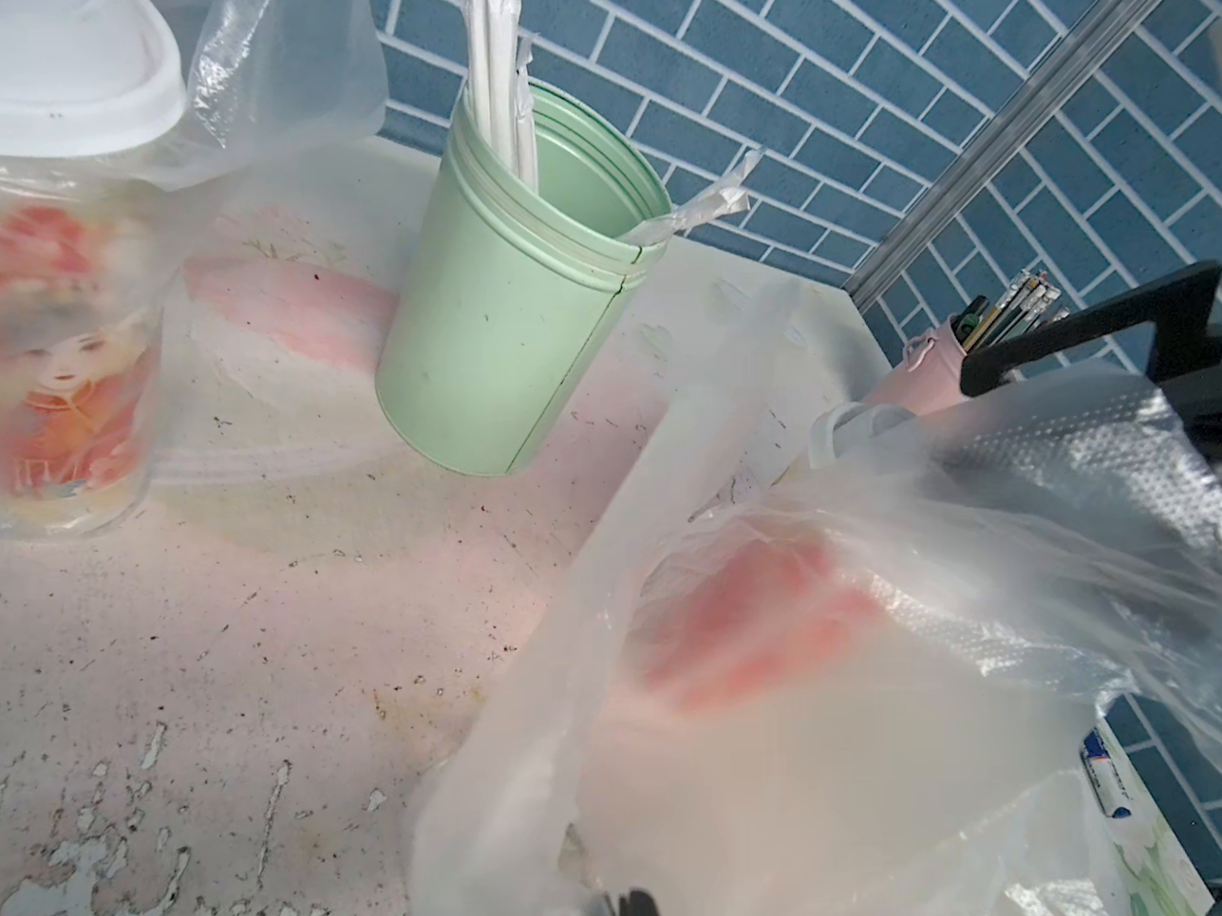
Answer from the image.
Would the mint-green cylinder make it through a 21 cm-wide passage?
yes
